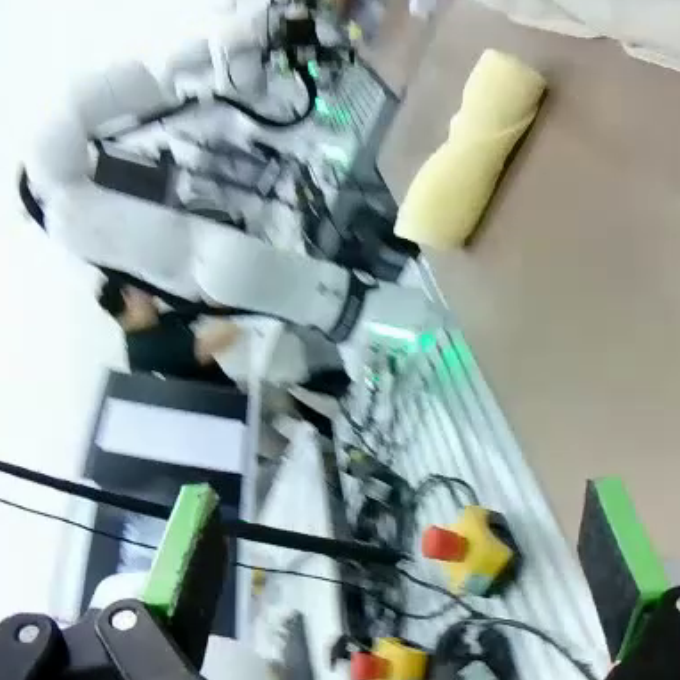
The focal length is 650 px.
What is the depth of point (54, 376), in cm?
341.7
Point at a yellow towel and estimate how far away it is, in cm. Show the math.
Pixel: (453, 186)
Edges: (423, 242), (521, 60)
Size in pixels = √((521 − 423)² + (242 − 60)²) = 207 px
Real size ≈ 21.6 cm
Depth = focal length × real size ÷ size in pixels = 650 × 21.6 ÷ 207 = 67.8 cm
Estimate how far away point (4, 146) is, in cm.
384.9
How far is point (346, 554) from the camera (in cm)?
80.5
